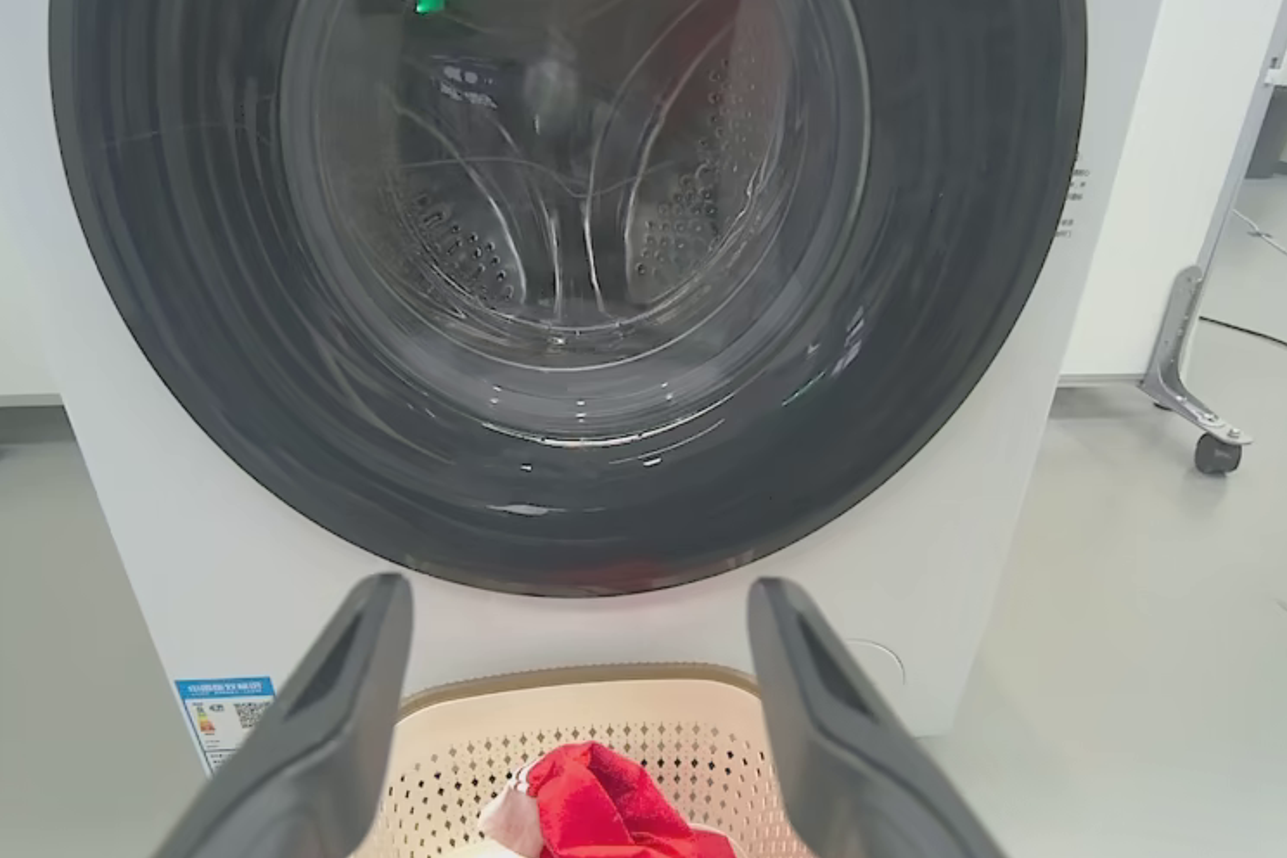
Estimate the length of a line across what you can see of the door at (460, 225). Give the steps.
Real size ≈ 45.5 cm
Endpoints: (82, 225), (1049, 225)
Size in pixels = 1049 − 82 = 967 px
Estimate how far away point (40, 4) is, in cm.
36.6
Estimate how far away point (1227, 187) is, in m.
1.037
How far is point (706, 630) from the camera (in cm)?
57.2
